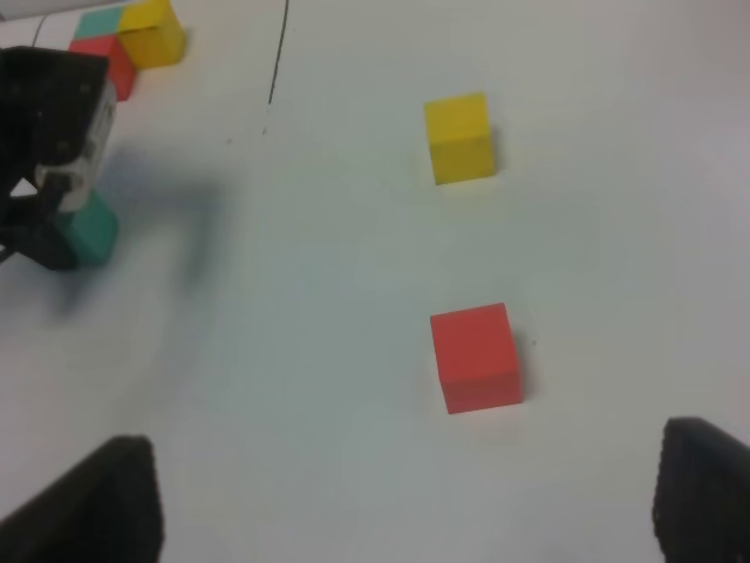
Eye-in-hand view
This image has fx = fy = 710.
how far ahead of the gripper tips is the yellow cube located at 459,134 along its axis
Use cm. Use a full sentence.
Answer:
Along where the gripper points, the separation between its tips and the yellow cube located at 459,134 is 35.6 centimetres.
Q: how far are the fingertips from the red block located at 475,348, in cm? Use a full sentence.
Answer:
Distance from the claw tips to the red block located at 475,348 is estimated at 25.2 centimetres.
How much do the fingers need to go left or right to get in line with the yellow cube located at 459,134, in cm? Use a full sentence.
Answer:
The side offset from the fingertips to the yellow cube located at 459,134 works out to 6.1 centimetres to the right.
